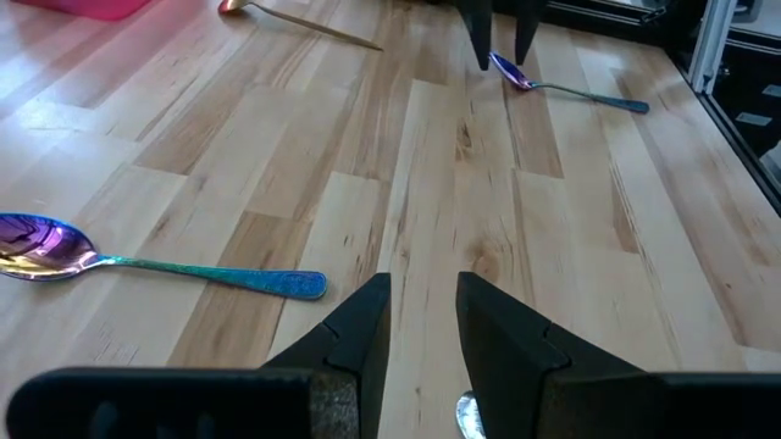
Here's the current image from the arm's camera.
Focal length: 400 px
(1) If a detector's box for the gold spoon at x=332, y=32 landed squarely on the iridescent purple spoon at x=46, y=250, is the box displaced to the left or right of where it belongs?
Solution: left
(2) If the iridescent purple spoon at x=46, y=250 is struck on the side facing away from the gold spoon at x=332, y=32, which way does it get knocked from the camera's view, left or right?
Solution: right
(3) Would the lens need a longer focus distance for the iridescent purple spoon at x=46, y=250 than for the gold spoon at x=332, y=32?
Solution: no
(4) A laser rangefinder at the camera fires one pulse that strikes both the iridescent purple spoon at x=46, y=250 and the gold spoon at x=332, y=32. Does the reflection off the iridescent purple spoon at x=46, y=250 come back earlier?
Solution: yes
